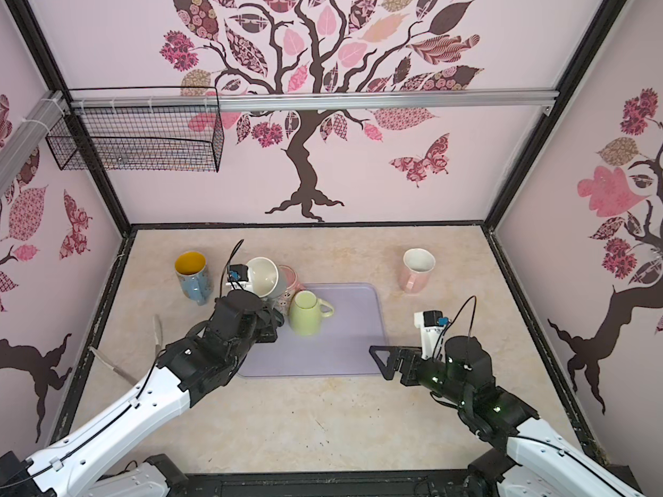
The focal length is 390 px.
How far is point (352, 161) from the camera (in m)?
1.122
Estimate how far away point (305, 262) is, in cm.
114.3
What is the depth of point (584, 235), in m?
0.879
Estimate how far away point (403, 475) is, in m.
0.793
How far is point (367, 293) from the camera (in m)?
1.073
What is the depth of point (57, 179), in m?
0.862
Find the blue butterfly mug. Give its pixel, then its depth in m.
(194, 278), 0.984 m
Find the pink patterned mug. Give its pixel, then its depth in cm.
(414, 274), 98.7 cm
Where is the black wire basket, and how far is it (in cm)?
(143, 129), 96.4 cm
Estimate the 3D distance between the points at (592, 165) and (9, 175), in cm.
120.1
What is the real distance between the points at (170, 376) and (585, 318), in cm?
86.1
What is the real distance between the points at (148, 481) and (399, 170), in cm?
98.3
